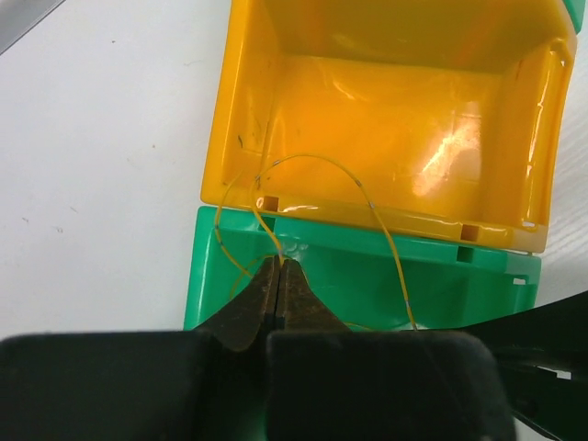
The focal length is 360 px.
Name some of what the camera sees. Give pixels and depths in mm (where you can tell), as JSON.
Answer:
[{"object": "green bin", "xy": [404, 276], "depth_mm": 232}, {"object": "yellow bin", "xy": [386, 129], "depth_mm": 232}, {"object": "yellow cable", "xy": [322, 158]}]

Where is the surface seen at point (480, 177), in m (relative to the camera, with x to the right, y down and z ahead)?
(0.116, -0.030, 0.225)

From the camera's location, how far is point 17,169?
0.268 m

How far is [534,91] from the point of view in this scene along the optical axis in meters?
0.186

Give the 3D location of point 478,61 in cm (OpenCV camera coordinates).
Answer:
(10.8, -9.8, 21.1)

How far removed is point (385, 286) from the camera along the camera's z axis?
0.765 ft

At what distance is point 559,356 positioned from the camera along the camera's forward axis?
0.383ft

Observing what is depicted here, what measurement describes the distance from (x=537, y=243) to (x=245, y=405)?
0.586 ft

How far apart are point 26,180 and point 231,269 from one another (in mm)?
191

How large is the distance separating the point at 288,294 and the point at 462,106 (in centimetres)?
19.1

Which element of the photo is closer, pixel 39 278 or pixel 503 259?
pixel 503 259

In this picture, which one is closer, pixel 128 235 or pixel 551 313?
pixel 551 313

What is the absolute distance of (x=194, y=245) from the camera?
6.71 inches

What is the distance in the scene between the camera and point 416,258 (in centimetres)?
15.8

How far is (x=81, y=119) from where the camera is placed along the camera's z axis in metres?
0.262

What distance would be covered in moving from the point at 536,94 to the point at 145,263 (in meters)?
0.261

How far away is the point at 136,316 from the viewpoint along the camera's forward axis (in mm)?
257

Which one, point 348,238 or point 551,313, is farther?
point 348,238
